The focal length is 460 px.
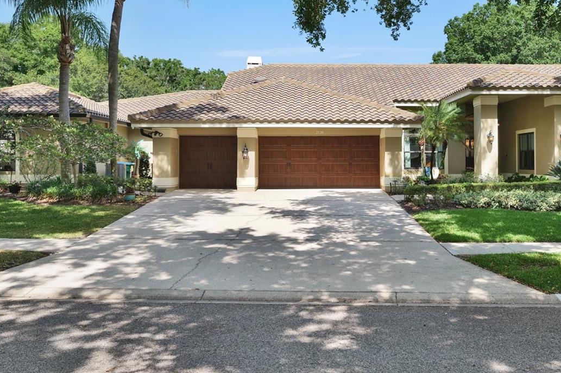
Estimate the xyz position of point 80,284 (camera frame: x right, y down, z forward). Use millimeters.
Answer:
(-2831, 1390, 7110)

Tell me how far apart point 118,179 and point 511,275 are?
14058 mm

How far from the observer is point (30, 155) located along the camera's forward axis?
55.5ft

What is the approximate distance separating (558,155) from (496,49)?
24104 millimetres

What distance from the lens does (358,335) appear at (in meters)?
4.92

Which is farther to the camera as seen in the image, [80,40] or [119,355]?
[80,40]

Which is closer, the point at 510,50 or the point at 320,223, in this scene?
the point at 320,223

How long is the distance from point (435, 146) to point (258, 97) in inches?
322

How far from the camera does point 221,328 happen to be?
5298mm

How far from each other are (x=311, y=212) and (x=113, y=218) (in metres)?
5.31

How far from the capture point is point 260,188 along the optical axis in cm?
2005

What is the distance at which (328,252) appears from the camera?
28.5ft

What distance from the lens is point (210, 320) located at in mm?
5603

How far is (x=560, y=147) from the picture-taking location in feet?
53.3

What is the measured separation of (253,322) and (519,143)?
1779 cm

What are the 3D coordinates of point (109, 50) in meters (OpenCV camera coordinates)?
(-6.02, -4.88, 16.91)

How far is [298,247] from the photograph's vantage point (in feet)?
30.1

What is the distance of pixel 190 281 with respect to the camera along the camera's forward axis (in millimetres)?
7141

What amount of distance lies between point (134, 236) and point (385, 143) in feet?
36.3

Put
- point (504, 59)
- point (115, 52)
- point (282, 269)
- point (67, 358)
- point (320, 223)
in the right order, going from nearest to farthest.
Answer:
1. point (67, 358)
2. point (282, 269)
3. point (320, 223)
4. point (115, 52)
5. point (504, 59)

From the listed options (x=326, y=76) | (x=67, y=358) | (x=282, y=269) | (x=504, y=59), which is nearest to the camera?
(x=67, y=358)

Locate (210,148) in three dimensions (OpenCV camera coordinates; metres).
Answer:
(-2.93, -1.67, 20.30)
